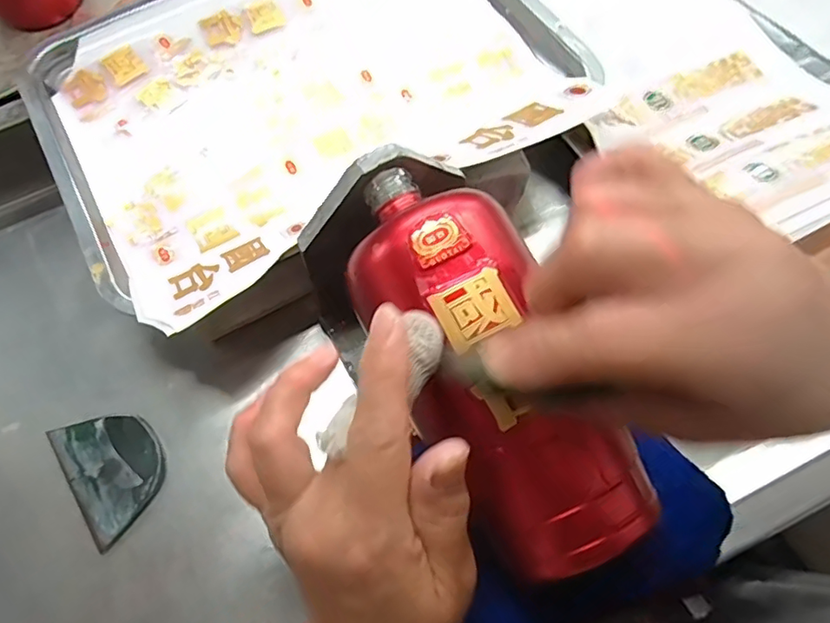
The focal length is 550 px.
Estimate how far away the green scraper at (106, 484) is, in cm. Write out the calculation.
Opposite edges: (53, 429), (108, 550)
Actual size: about 8.3 cm
Size in the image = sqrt((108 - 53)^2 + (550 - 429)^2) = 133 px
Depth = focal length * actual size / size in the image = 550 * 8.3 / 133 = 34.3 cm
